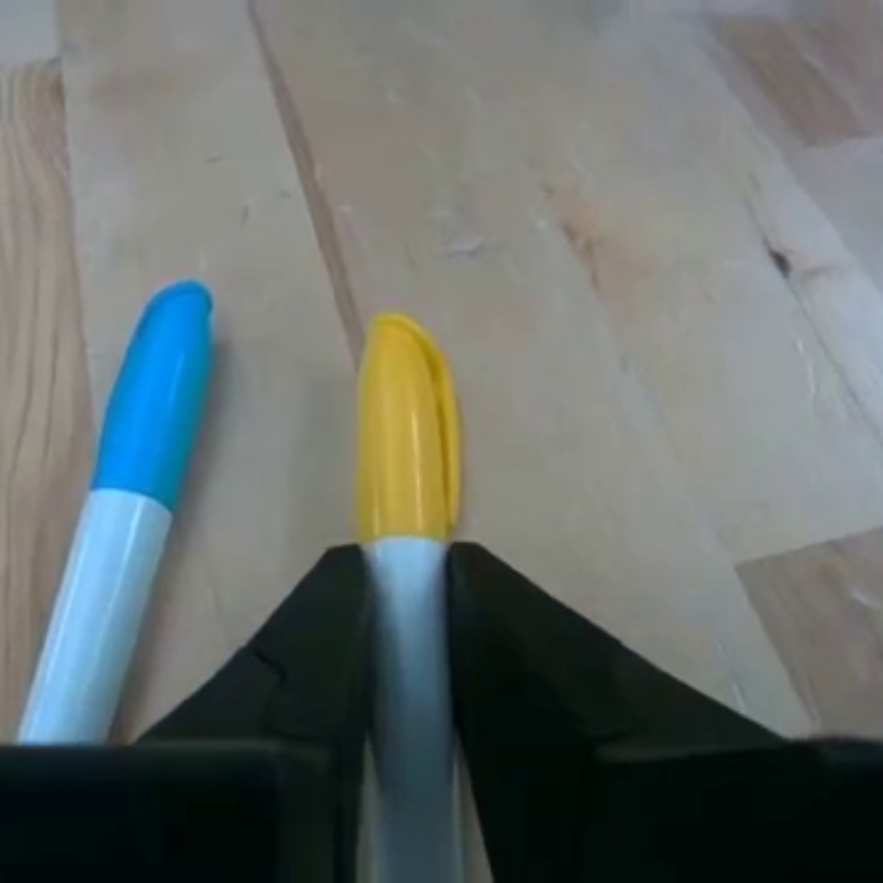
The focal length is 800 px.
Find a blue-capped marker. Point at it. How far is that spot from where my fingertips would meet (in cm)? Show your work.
Where the fingertips would meet: pixel (412, 588), depth ≈ 11.0 cm
Blue-capped marker: pixel (133, 479), depth ≈ 9.9 cm
Ahead = object depth - fingertip depth = 9.9 - 11.0 = -1.1 cm
Right of the fingertips ≈ -3.6 cm
Down from the fingertips ≈ -1.5 cm
Total distance = √(ahead² + right² + down²) = √((-1.1)² + (-3.6)² + (-1.5)²) = 4.1 cm
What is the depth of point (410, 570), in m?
0.09
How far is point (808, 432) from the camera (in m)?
0.10
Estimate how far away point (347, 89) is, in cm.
13.3
